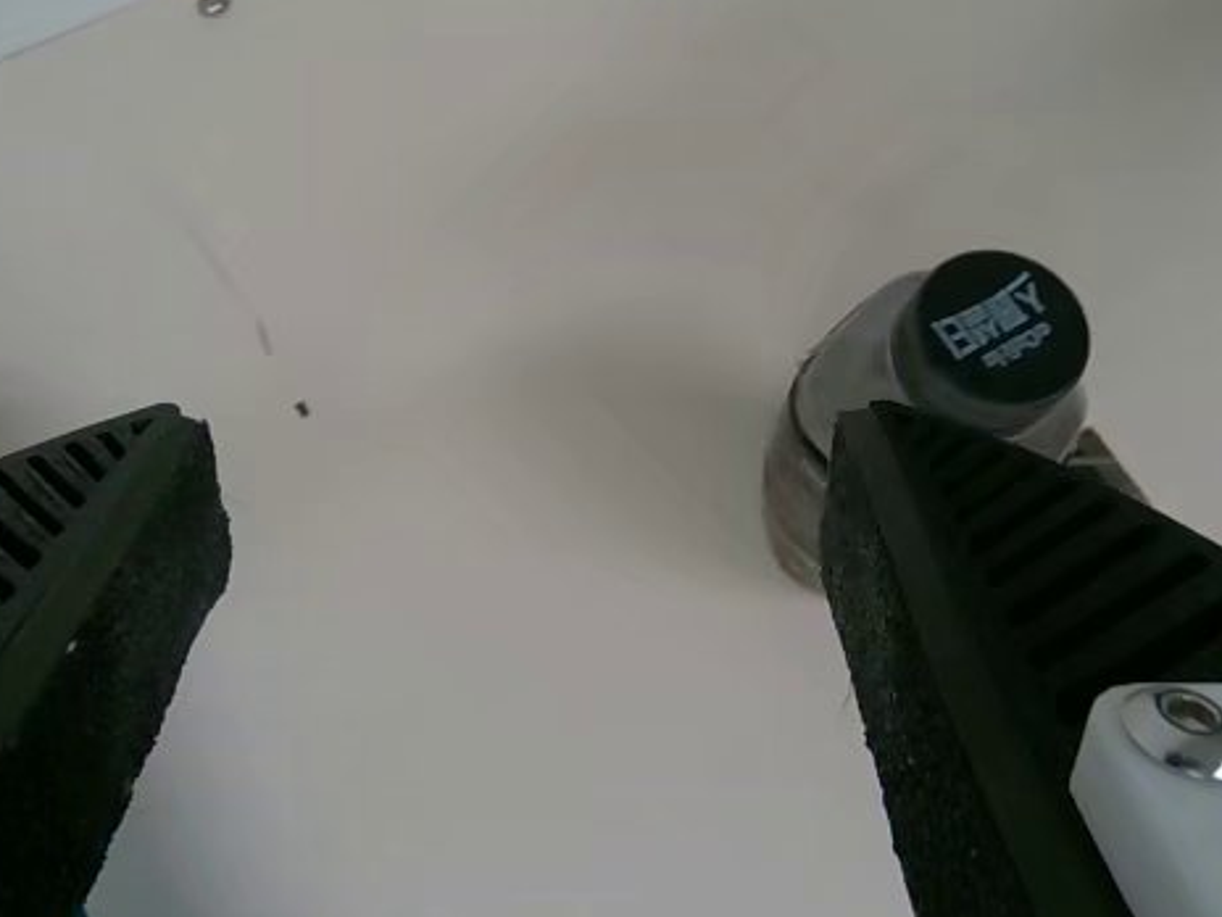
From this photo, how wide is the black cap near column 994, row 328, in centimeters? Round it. 4 centimeters
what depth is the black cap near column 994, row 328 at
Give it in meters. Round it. 0.22 meters
